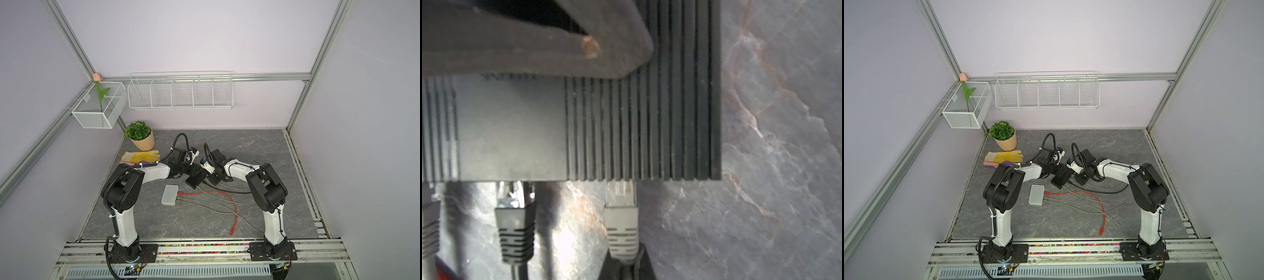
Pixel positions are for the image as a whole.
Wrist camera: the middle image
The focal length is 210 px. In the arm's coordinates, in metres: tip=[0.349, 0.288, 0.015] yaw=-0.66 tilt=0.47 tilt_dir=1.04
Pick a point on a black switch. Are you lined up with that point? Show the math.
Black switch: pixel (513, 131)
Where the gripper would land: (622, 252)
Error right in the picture: about -0.036 m
Error up in the picture: about 0.052 m
Picture right, in the arm's axes = (cos(yaw), sin(yaw)) = (cos(-0.66), sin(-0.66)) = (0.790, -0.613)
Picture up, in the arm's axes = (-sin(yaw), cos(yaw)) = (0.613, 0.790)
Move = error right * picture right + error up * picture up = -0.036 * (0.790, -0.613) + 0.052 * (0.613, 0.790) = (0.003, 0.063) m
Goal = tip + move = (0.349, 0.288) + (0.003, 0.063) = (0.352, 0.351) m
Distance to move = sqrt(0.003^2 + 0.063^2) = 0.063 m
Lined up (within 0.02 m)? 0.063 >= 0.02, so no
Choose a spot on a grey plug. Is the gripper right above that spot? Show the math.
Grey plug: pixel (621, 215)
Where the gripper would land: (622, 252)
Error right in the picture: about 0.001 m
Error up in the picture: about 0.022 m
Picture right, in the arm's axes = (cos(yaw), sin(yaw)) = (cos(-0.66), sin(-0.66)) = (0.790, -0.613)
Picture up, in the arm's axes = (-sin(yaw), cos(yaw)) = (0.613, 0.790)
Move = error right * picture right + error up * picture up = 0.001 * (0.790, -0.613) + 0.022 * (0.613, 0.790) = (0.014, 0.017) m
Goal = tip + move = (0.349, 0.288) + (0.014, 0.017) = (0.363, 0.305) m
Distance to move = sqrt(0.014^2 + 0.017^2) = 0.022 m
Lined up (within 0.02 m)? 0.022 >= 0.02, so no
